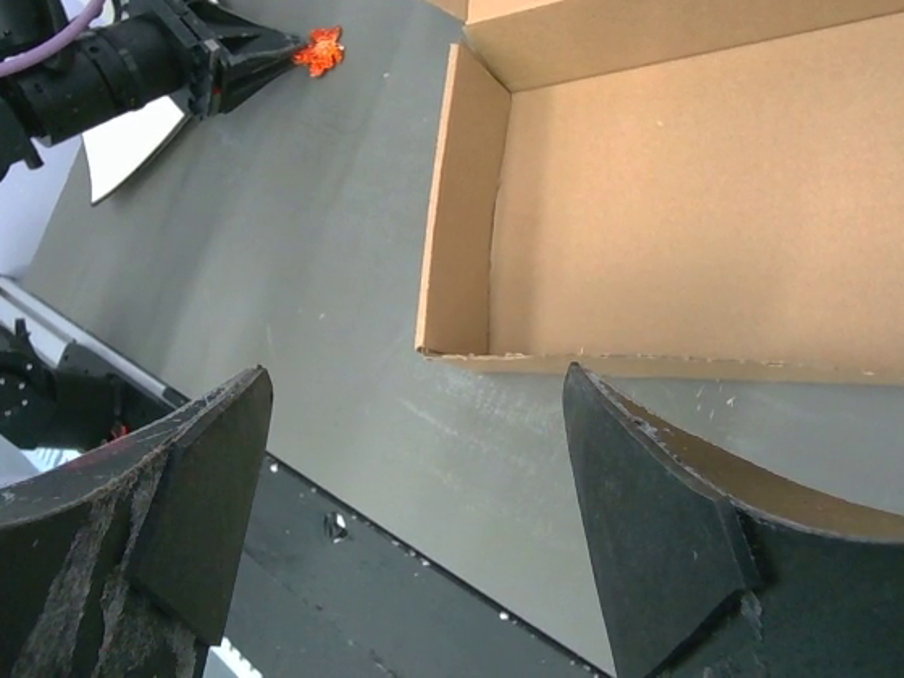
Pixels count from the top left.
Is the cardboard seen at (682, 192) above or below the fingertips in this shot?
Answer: above
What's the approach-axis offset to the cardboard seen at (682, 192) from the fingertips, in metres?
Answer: 0.174m
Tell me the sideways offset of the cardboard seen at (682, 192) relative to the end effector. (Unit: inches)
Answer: 5.3in right
